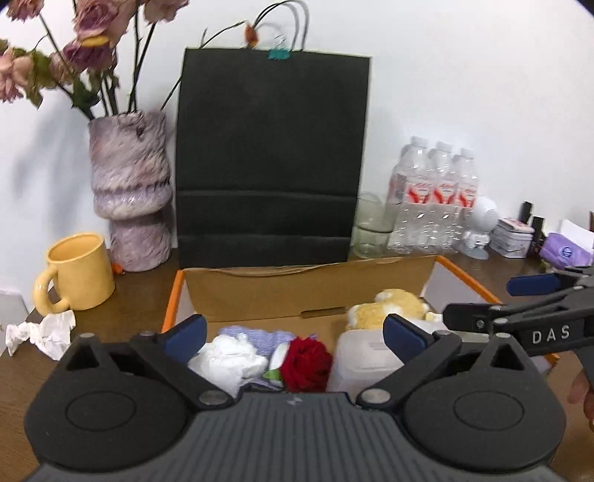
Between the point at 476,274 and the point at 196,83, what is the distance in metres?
0.573

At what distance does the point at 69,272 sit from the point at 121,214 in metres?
0.113

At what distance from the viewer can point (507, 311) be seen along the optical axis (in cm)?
11.9

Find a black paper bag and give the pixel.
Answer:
(270,159)

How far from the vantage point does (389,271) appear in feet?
1.084

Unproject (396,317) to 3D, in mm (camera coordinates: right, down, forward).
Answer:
(50, 34, 128)

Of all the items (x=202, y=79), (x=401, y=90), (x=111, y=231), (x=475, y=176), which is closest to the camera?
(x=202, y=79)

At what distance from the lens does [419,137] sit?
436 mm

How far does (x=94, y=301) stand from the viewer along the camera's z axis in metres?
0.297

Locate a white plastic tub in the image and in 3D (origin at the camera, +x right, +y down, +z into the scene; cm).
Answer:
[366, 361], at (4.7, 7.5, 16.8)

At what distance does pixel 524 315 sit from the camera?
10.5 cm

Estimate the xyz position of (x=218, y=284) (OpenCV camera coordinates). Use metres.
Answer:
(-0.082, 0.039, 0.286)

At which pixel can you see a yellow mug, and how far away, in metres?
(74,274), 0.265 metres

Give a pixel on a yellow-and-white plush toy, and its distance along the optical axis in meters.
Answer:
(389, 306), 0.257 meters

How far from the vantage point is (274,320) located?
0.320 metres

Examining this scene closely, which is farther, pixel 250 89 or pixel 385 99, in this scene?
pixel 385 99

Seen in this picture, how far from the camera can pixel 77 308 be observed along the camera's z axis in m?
0.281

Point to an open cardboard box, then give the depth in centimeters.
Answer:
(308, 285), 31.1 centimeters

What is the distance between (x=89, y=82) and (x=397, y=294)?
47.7 centimetres

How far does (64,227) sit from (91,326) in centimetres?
32.6

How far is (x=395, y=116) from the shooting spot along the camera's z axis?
44.9 cm

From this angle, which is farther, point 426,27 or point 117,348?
point 426,27
